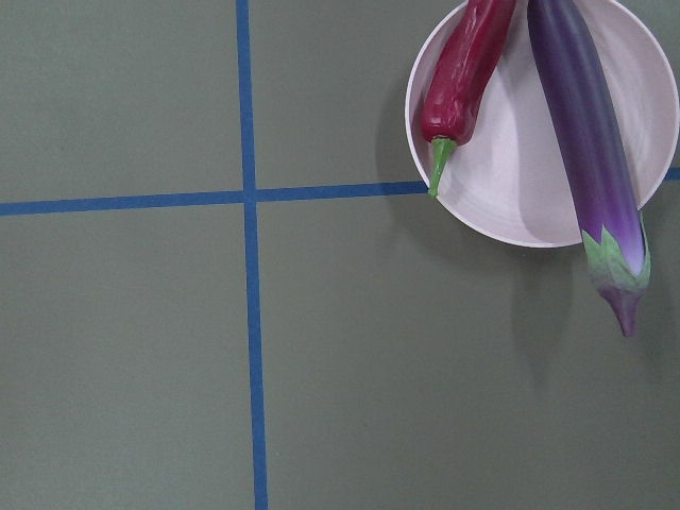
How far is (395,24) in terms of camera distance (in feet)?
1.285

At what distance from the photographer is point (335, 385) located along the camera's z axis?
1.259ft

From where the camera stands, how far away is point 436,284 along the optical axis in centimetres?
38.3

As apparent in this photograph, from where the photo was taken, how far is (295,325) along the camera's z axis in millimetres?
387

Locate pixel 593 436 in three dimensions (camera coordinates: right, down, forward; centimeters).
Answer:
(19.3, 13.6, 37.5)

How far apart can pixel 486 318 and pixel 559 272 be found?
0.066 meters

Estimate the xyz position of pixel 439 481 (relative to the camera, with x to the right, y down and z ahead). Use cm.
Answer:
(7.6, 17.2, 37.8)

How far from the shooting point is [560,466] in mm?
375

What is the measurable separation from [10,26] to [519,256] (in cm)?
45.4

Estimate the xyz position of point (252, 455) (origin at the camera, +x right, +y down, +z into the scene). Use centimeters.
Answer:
(-6.8, 15.4, 38.4)

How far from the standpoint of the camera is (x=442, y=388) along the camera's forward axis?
38.0cm

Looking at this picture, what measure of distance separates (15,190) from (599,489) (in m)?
0.516

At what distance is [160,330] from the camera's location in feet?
1.282

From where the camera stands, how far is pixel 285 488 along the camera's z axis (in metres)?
0.382

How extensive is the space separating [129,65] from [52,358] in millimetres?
244

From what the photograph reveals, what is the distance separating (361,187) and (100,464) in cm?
30.1

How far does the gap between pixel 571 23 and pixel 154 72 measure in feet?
1.040

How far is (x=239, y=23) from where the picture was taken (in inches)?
15.61
